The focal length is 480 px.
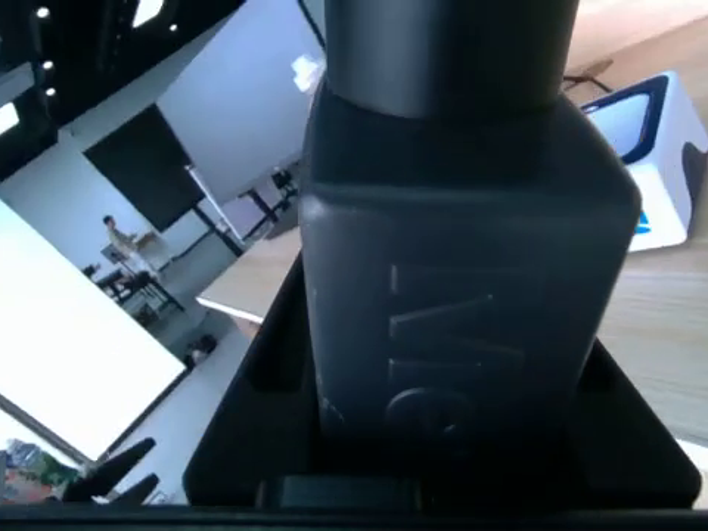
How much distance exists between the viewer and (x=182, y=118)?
3.841 feet

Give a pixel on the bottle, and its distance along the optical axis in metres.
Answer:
[462, 295], 0.056 metres

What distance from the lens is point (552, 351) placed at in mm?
60

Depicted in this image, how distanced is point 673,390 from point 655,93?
19.5 centimetres

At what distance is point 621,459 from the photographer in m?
0.068

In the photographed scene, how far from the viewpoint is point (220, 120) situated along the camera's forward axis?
108.7 cm

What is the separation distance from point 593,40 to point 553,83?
0.688m

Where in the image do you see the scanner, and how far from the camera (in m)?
[655, 149], 0.270 m

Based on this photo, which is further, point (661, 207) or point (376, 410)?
point (661, 207)

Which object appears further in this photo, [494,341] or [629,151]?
[629,151]

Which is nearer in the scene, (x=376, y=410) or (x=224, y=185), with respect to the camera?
(x=376, y=410)

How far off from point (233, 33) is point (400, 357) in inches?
40.06

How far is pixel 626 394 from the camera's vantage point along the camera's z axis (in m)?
0.078

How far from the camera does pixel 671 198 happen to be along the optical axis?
0.269m

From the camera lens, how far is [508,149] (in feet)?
0.179

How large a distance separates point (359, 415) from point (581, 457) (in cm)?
3.3

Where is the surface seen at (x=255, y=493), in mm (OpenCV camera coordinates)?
(-13, 30, 64)

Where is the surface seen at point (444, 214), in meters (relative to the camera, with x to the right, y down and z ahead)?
(0.010, -0.005, 0.050)

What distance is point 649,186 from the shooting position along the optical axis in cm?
27.0
